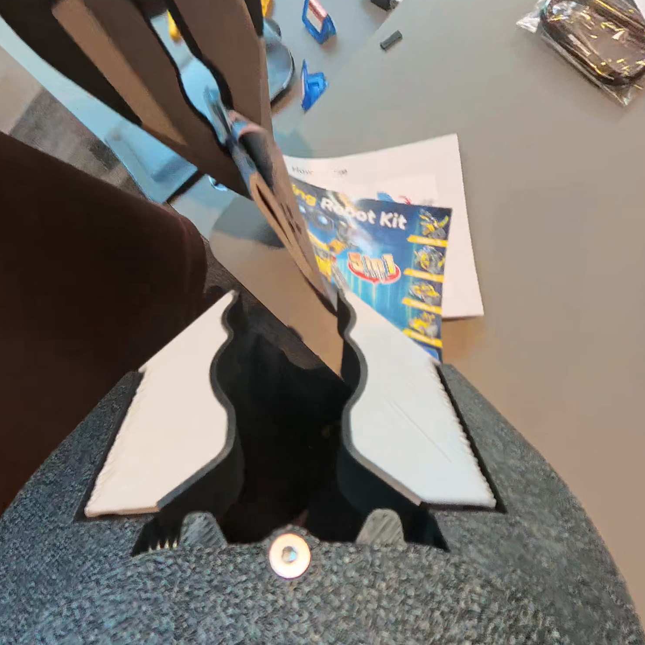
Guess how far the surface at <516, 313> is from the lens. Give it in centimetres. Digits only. 24.0
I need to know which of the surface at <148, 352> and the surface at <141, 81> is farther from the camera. surface at <148, 352>
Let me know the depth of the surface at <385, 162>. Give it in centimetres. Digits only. 26.3
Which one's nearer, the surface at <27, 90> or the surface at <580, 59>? surface at <580, 59>
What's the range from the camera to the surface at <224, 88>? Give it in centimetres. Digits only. 15.0
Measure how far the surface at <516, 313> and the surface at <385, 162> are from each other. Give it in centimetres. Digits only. 13.8
